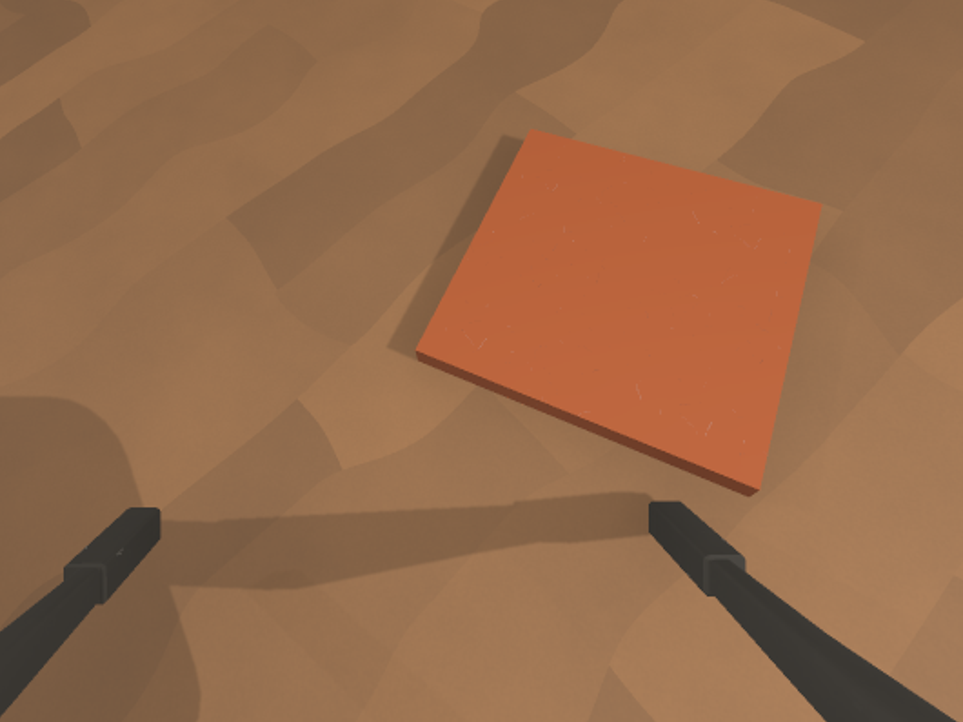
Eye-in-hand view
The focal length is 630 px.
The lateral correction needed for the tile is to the right.
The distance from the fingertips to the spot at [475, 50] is 0.165m.
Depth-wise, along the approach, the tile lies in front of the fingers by 0.024m.
